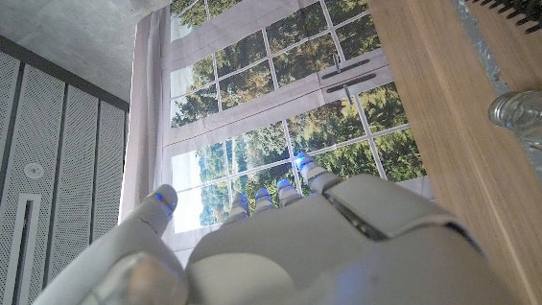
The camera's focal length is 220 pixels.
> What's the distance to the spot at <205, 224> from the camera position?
59.8 cm
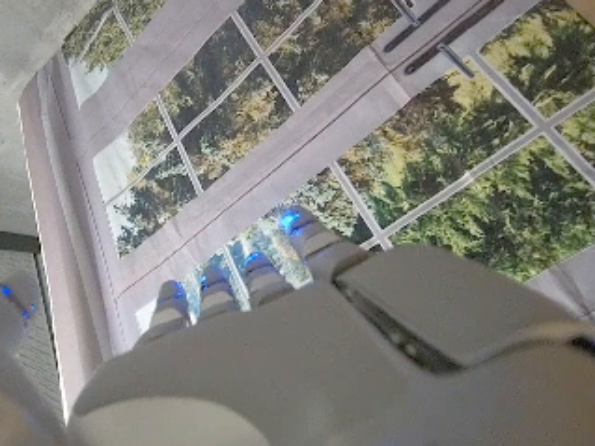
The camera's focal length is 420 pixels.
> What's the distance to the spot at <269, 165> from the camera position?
63.7 cm
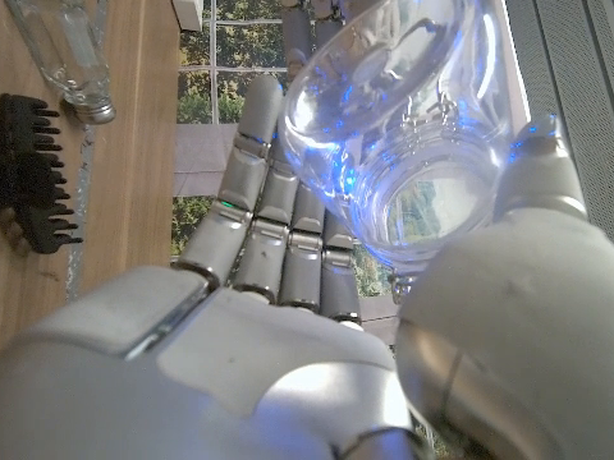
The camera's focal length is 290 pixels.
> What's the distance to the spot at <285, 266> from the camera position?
11.4 cm
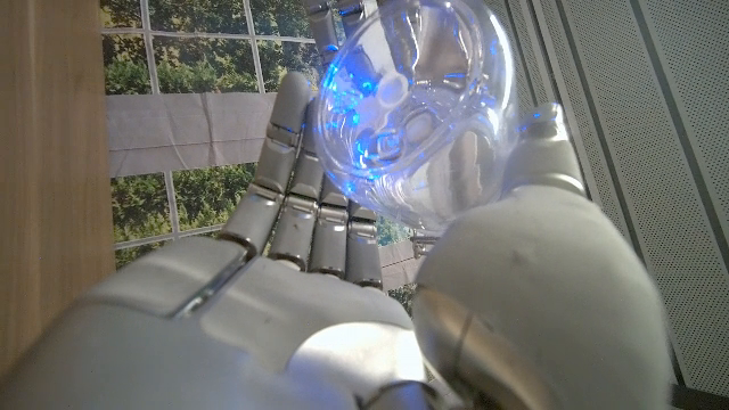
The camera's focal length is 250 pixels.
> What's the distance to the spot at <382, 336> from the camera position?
6.4 cm
